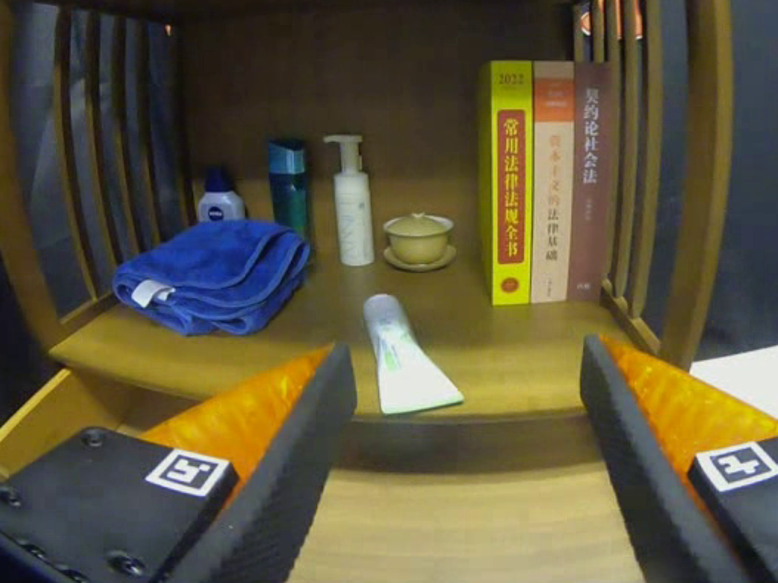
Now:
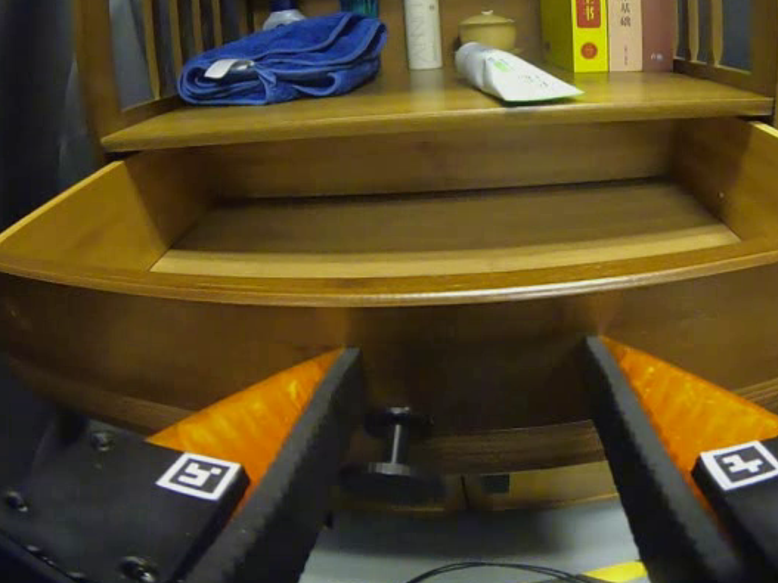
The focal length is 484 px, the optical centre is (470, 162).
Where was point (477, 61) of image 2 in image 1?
[374, 337]
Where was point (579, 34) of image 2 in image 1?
[500, 270]
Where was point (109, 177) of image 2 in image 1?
[61, 388]
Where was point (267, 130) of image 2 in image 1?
[186, 386]
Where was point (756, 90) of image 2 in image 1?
hidden
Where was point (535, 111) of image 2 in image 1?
[413, 419]
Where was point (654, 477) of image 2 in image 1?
on the gripper
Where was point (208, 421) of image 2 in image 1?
on the gripper
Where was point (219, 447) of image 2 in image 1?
on the gripper
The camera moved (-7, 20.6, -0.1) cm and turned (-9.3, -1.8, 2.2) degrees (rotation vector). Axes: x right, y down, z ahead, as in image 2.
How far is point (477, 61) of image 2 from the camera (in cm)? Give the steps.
Same point in image 1: (374, 337)
Lens distortion: too large to triangulate
Depth: about 41.4 cm
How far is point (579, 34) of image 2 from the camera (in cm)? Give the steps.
Same point in image 1: (500, 270)
Lens distortion: too large to triangulate
Depth: about 50.5 cm
